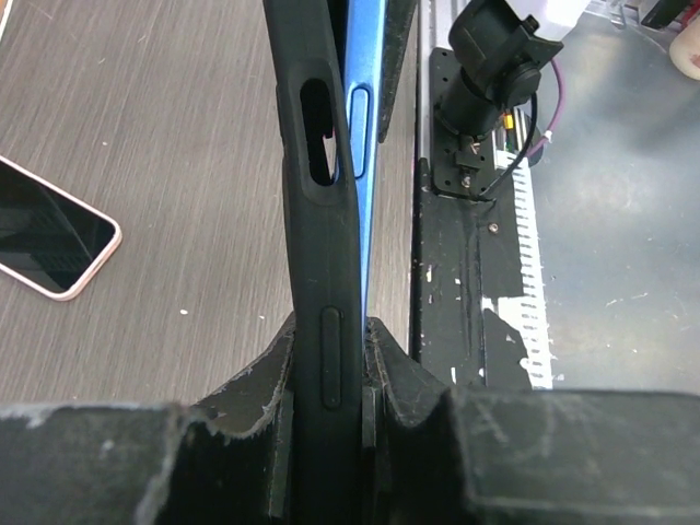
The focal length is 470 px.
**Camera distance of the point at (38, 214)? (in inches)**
14.6 inches

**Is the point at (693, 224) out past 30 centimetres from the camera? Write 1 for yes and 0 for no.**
1

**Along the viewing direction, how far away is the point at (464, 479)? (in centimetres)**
3.4 centimetres

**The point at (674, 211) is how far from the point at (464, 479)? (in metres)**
0.646 metres

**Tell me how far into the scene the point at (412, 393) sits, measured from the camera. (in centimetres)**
8.3 centimetres

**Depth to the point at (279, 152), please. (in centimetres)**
45.9 centimetres

